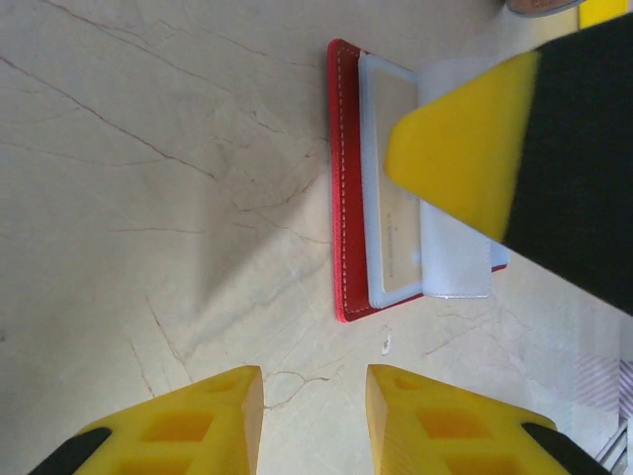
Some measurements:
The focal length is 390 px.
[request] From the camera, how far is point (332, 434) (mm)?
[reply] 147
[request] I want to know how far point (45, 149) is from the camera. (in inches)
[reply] 3.3
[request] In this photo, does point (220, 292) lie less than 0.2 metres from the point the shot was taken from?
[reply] yes
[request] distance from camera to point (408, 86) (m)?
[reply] 0.160
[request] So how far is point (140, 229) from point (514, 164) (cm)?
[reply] 8.6
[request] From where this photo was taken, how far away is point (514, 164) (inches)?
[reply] 2.8
